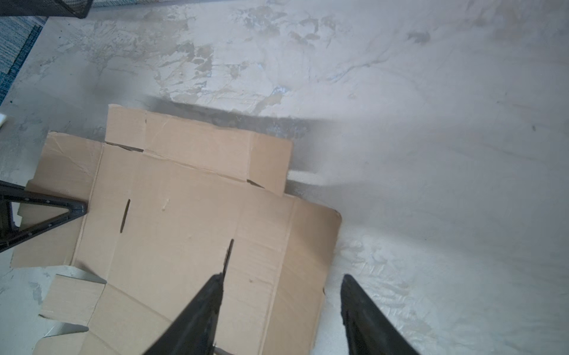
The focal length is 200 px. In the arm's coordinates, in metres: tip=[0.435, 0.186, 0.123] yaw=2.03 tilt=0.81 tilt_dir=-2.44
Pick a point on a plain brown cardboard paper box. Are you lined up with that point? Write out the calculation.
Plain brown cardboard paper box: at (184, 230)
Spot straight below the gripper: (306, 267)
Gap right in the image ≈ -0.132 m
Gap up in the image ≈ 0.034 m
Image right, in the arm's axes = (cos(yaw), sin(yaw)) = (cos(2.03), sin(2.03)) = (-0.443, 0.896)
Image up, in the arm's axes = (-sin(yaw), cos(yaw)) = (-0.896, -0.443)
Move = gap right * image right + gap up * image up = -0.132 * (-0.443, 0.896) + 0.034 * (-0.896, -0.443) = (0.028, -0.133) m
New position = tip + move = (0.435, 0.186) + (0.028, -0.133) = (0.463, 0.053) m
Distance to move = sqrt(0.028^2 + (-0.133)^2) = 0.136 m
Lined up (within 0.02 m)? 0.136 >= 0.02, so no
